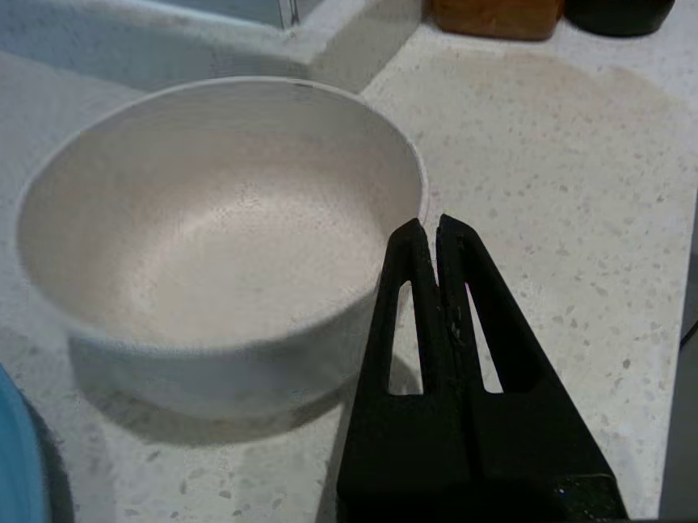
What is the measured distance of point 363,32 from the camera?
26.2 cm

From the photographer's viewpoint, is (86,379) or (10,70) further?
(10,70)

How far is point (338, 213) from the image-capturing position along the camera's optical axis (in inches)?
8.22

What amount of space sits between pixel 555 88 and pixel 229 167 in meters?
0.175

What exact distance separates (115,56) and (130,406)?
0.199 m

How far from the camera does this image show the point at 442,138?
0.821ft

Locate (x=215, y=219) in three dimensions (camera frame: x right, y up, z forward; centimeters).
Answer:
(-5.3, 1.7, 21.4)

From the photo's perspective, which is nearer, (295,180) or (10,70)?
(295,180)

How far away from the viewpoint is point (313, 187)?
213 mm

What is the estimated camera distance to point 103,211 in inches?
7.35

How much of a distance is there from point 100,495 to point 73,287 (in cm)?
6.2

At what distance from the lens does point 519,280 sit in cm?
19.3

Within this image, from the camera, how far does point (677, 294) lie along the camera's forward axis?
0.182 meters

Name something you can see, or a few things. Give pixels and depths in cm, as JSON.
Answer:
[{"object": "bowl", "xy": [220, 242], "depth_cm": 20.9}, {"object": "tabletop", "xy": [560, 177], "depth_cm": 22.7}]

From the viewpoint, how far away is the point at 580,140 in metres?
0.241

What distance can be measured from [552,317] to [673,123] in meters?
0.138

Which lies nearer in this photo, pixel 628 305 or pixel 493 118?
pixel 628 305

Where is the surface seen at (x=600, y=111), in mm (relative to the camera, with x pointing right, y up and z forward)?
(127, 76, 254)
